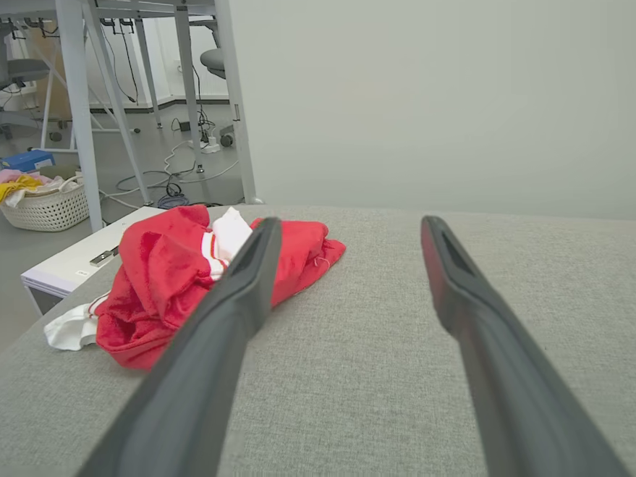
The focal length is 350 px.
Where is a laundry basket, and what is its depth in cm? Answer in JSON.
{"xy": [48, 211], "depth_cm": 113.4}
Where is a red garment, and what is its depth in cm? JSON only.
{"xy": [164, 282], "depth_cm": 24.5}
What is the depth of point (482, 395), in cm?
6.5
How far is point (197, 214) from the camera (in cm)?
40.7
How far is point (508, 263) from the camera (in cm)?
35.7
